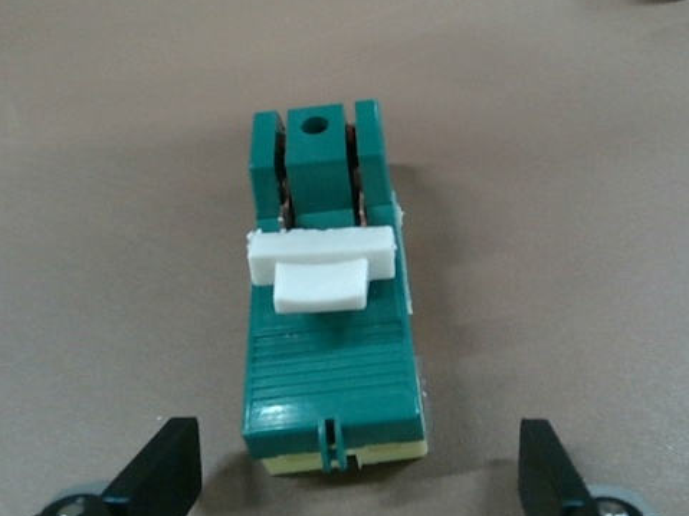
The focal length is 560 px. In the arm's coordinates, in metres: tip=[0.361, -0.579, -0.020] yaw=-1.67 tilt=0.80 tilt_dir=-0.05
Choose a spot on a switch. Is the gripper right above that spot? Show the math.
Switch: at (330, 322)
Where the gripper would land: (359, 452)
Offset right in the image ≈ -0.004 m
Offset up in the image ≈ 0.020 m
Image right, in the arm's axes = (cos(yaw), sin(yaw)) = (cos(-1.67), sin(-1.67)) = (-0.099, -0.995)
Image up, in the arm's axes = (-sin(yaw), cos(yaw)) = (0.995, -0.099)
Move = offset right × image right + offset up × image up = -0.004 × (-0.099, -0.995) + 0.020 × (0.995, -0.099) = (0.020, 0.002) m
New position = tip + move = (0.361, -0.579) + (0.020, 0.002) = (0.381, -0.577) m
Length of the move = √(0.020² + 0.002²) = 0.02010 m
Lined up (within 0.02 m)? 0.02010 ≥ 0.02, so no
